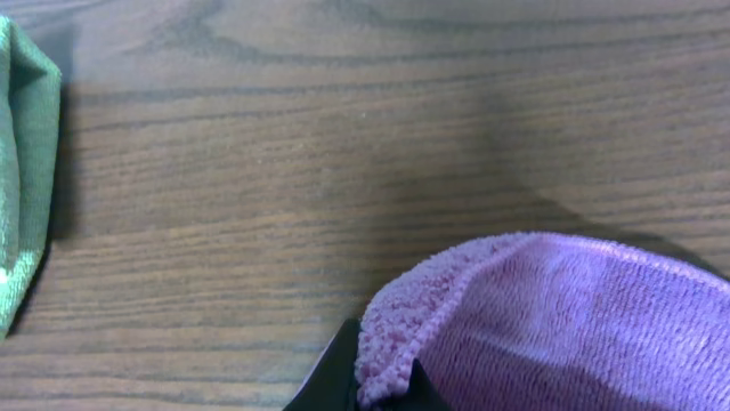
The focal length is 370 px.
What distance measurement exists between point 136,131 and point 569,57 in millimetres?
216

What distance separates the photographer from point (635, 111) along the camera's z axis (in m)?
0.153

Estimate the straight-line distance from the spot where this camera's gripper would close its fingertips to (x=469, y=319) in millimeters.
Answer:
59

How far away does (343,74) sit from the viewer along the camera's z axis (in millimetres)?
180

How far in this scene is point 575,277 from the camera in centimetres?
13.8

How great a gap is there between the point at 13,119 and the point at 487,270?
0.772 feet

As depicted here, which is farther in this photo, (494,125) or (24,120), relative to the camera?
(24,120)

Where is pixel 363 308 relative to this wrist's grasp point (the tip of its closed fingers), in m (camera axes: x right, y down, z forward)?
(-0.001, 0.009, 0.058)

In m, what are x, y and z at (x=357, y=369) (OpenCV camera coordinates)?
(-0.002, 0.031, 0.070)

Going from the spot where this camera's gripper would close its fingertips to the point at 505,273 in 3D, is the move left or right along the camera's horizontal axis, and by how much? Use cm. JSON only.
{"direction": "right", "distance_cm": 5.3}

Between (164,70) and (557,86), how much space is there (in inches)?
7.83

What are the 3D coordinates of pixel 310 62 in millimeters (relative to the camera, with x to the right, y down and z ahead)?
(-29, -72, 185)

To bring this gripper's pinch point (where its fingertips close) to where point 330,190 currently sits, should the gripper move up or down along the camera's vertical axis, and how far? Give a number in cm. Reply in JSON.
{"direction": "up", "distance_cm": 4.1}

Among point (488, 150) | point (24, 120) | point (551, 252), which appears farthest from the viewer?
point (24, 120)

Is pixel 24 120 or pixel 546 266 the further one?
pixel 24 120

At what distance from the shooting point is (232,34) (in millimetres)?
198

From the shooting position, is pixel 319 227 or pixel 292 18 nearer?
pixel 319 227

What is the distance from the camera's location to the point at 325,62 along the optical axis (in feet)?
0.603

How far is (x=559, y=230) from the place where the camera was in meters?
0.147

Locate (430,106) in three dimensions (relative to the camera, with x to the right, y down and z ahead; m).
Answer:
(0.028, -0.045, 0.169)

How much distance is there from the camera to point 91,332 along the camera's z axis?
6.76 inches

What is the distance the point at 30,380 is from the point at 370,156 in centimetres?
18.9

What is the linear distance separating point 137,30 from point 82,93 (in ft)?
0.154

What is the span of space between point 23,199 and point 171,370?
4.33 inches

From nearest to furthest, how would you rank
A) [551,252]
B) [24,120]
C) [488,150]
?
1. [551,252]
2. [488,150]
3. [24,120]

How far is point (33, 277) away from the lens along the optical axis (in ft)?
0.602

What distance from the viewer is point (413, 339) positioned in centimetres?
7.9
